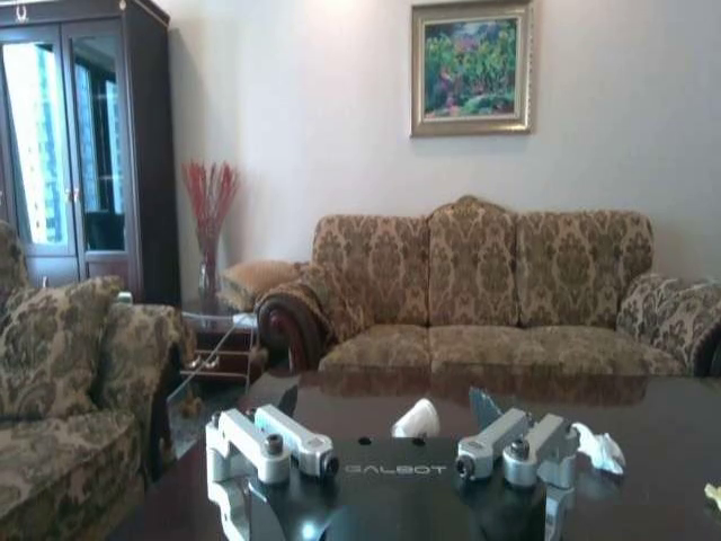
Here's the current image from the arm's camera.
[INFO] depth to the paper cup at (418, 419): 0.83 meters.
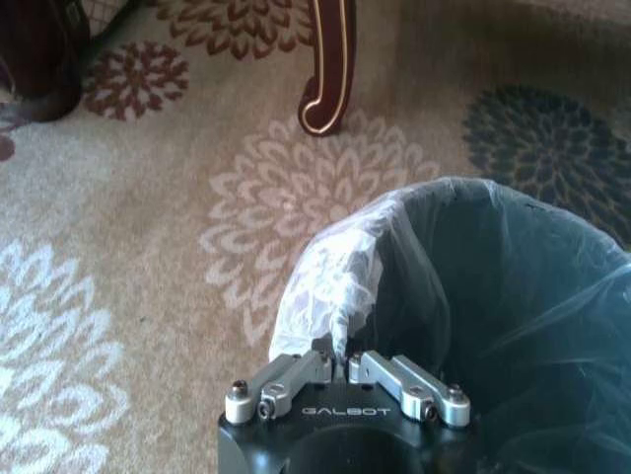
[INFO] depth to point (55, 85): 0.60 meters.
